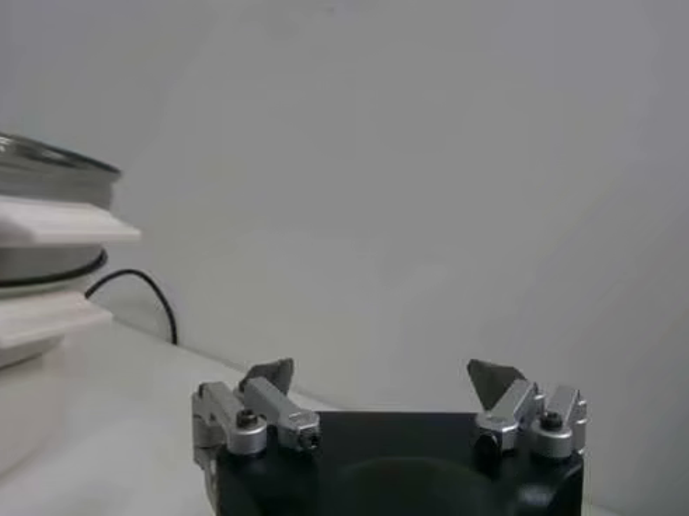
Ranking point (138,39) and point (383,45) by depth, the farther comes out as point (138,39).
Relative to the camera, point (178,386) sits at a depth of 0.514m.
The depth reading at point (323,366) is 0.565m.
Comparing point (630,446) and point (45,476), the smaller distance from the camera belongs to point (45,476).
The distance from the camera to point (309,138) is 0.566m.
